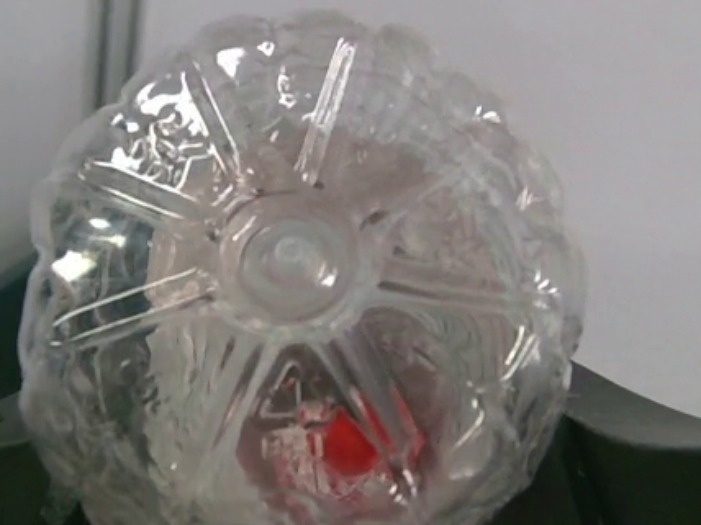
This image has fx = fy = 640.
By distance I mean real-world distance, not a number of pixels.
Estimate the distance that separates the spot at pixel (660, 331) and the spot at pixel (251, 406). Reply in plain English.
The spot at pixel (660, 331) and the spot at pixel (251, 406) are 46.4 cm apart.
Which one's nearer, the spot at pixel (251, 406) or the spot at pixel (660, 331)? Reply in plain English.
Looking at the spot at pixel (251, 406) and the spot at pixel (660, 331), the camera sits closer to the spot at pixel (251, 406).
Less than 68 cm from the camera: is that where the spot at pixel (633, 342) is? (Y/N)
Y
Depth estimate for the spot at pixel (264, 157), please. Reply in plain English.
The image puts the spot at pixel (264, 157) at a depth of 8.0 cm.
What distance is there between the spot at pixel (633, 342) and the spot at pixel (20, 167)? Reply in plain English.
From the spot at pixel (633, 342) to the spot at pixel (20, 167) it is 46.8 cm.
